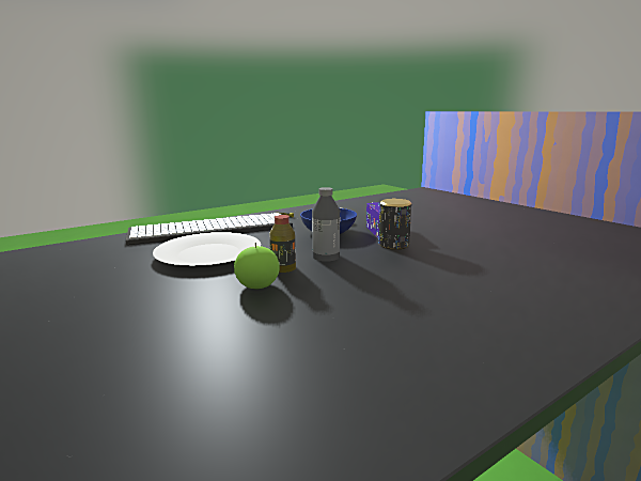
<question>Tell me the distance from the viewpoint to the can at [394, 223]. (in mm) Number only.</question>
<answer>987</answer>
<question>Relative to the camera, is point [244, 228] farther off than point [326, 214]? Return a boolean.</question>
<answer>True</answer>
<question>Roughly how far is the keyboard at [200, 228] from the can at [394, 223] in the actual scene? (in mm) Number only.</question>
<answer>520</answer>
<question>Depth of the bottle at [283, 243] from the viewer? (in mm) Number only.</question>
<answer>856</answer>
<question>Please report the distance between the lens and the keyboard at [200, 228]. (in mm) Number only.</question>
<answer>1143</answer>
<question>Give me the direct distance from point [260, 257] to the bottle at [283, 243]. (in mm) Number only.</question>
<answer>103</answer>
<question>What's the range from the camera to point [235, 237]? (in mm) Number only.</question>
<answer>1067</answer>
